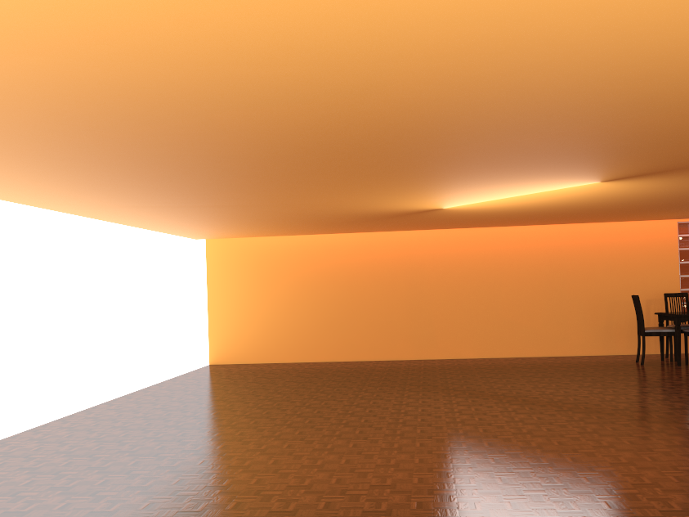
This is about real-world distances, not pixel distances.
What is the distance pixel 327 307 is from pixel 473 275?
202 centimetres

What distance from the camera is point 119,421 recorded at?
570 centimetres

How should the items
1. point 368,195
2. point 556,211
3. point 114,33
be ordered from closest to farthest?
point 114,33 < point 368,195 < point 556,211

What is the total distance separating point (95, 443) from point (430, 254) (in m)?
5.82

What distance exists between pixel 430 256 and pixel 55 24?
808 centimetres

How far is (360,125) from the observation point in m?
3.27

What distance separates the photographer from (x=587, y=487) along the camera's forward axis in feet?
11.2

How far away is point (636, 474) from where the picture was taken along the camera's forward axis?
3.61 metres

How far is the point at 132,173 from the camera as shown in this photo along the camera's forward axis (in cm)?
432

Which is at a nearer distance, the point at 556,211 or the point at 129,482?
the point at 129,482

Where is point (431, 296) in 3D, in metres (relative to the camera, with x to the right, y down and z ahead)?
(1.18, 0.51, 9.75)

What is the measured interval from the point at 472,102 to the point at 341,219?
4722 millimetres

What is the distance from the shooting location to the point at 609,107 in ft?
10.1

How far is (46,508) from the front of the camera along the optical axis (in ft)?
11.1

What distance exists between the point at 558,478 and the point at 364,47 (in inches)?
96.2

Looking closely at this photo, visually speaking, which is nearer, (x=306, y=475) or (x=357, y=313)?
(x=306, y=475)

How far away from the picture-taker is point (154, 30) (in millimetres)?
2023

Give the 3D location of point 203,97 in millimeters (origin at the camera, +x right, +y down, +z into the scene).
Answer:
(-524, -598, 2722)

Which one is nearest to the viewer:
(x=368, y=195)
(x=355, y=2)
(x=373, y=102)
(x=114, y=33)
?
(x=355, y=2)

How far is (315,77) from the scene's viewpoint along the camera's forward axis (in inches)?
98.7

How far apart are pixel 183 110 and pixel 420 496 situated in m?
2.03

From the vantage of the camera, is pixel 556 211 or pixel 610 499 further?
pixel 556 211

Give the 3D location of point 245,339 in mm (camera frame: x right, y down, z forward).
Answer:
(-1369, 1115, 10018)
